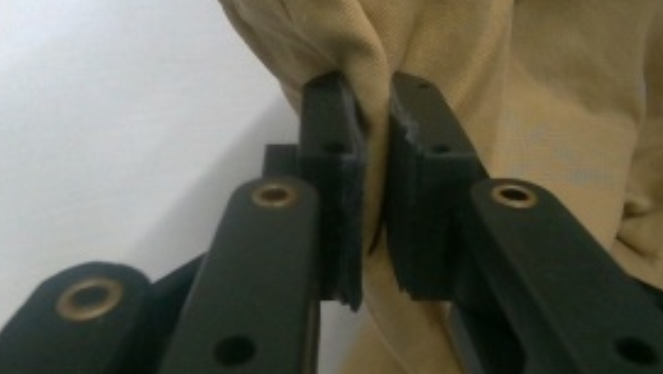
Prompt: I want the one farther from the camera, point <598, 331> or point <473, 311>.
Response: That's point <473, 311>.

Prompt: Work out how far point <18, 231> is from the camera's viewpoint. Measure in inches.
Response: I'd say 6.6 inches.

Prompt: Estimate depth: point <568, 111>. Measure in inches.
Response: I'd estimate 6.1 inches.

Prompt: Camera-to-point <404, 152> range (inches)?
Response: 3.3 inches from the camera.

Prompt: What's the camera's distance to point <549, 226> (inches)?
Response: Point <549, 226> sits about 2.6 inches away.

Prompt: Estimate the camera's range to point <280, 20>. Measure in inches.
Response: The depth is 3.7 inches.

